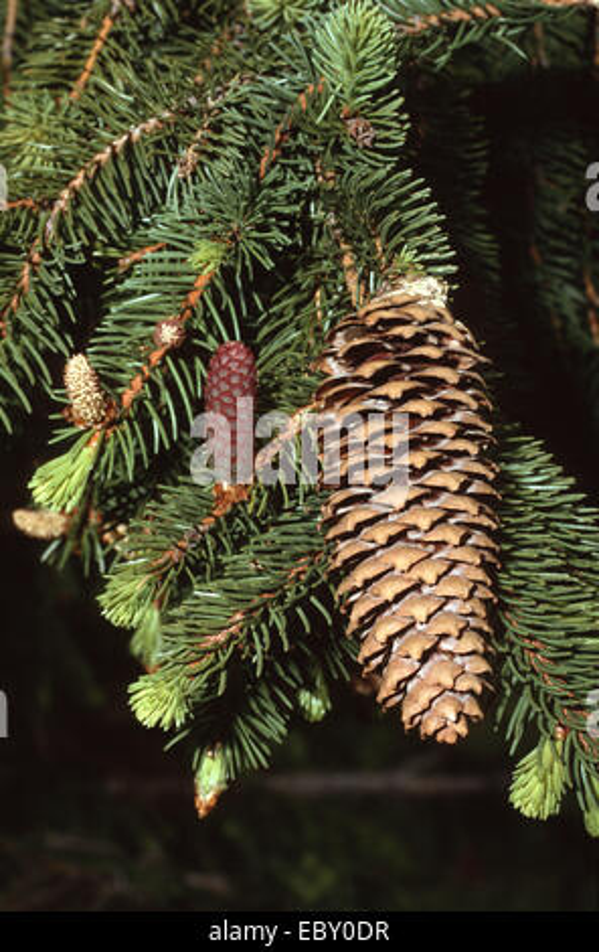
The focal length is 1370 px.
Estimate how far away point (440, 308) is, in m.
0.383
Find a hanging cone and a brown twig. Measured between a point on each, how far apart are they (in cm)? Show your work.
Hanging cone: at (417, 515), depth ≈ 37.3 cm
Brown twig: at (166, 347), depth ≈ 39.5 cm
Gap in the image plane ≈ 8.5 cm
Depth gap = 39.5 - 37.3 = 2.2 cm
Straight-line distance = sqrt(gap in the image plane^2 + depth gap^2) = sqrt(8.5^2 + 2.2^2) = 8.8 cm
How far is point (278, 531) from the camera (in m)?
0.405
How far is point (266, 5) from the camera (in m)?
0.423
